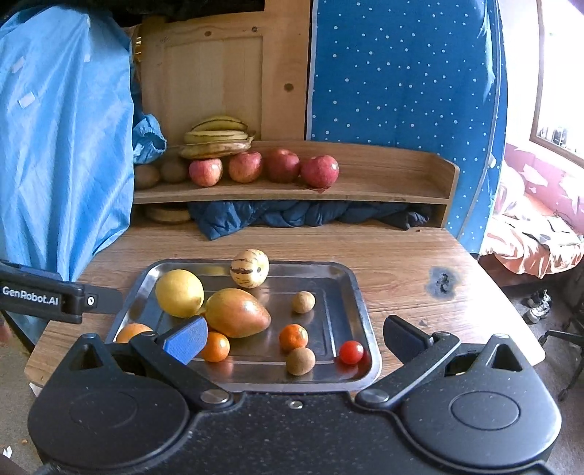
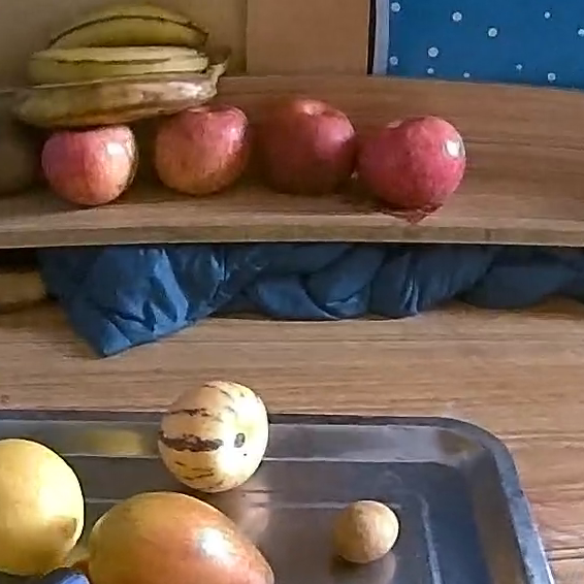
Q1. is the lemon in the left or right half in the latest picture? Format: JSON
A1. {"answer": "left"}

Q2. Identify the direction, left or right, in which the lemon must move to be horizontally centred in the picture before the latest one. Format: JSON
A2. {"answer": "right"}

